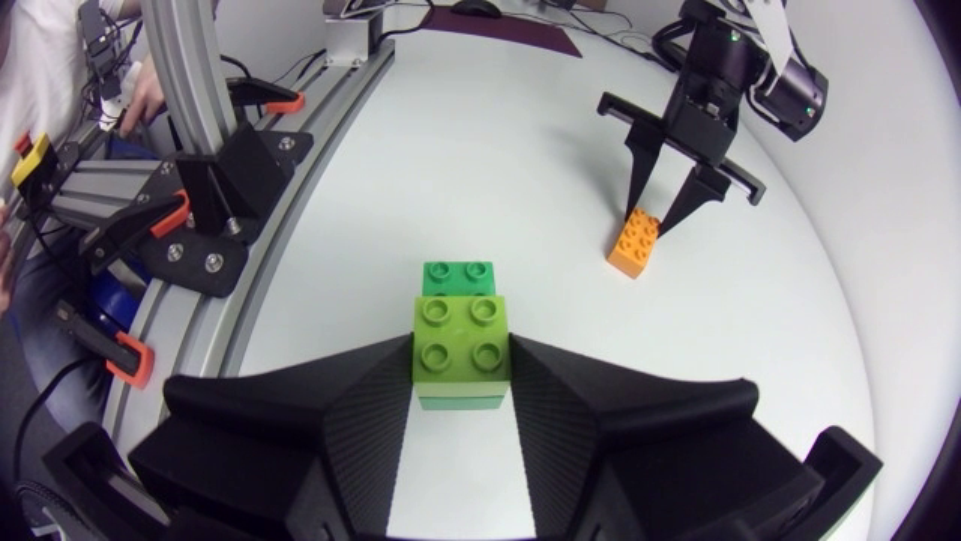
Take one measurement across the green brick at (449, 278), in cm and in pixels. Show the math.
True size ≈ 3.0 cm
Endpoints: (424, 278), (493, 278)
Size in pixels = 493 − 424 = 69 px
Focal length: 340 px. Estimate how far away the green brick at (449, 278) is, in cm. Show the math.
Depth = focal length × true size ÷ size in pixels = 340 × 3.0 ÷ 69 = 14.8 cm
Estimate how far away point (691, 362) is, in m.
0.229
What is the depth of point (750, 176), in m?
0.206
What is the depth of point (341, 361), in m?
0.069
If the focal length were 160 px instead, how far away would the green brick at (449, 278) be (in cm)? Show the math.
Depth = focal length × true size ÷ size in pixels = 160 × 3.0 ÷ 69 = 7.0 cm
